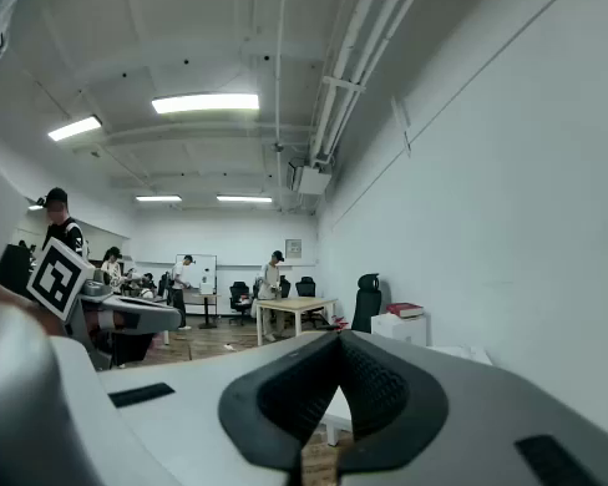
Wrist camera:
Range to point (421, 228)?

3.8 feet.

Give me the depth of point (376, 204).

6.2 feet.

Point (266, 310): less than 6 feet from camera? Return a boolean.

False

I'd like the distance from the camera to point (219, 146).

11.0 feet.

Determine whether point (345, 251) is positioned at a distance of less than 18 feet from the camera. Return a boolean.

True

Does point (285, 257) or point (427, 217) sit farther from the camera?

Point (285, 257).

Find the real distance, not the image one, between point (427, 217) and point (376, 204).

2.7 feet.

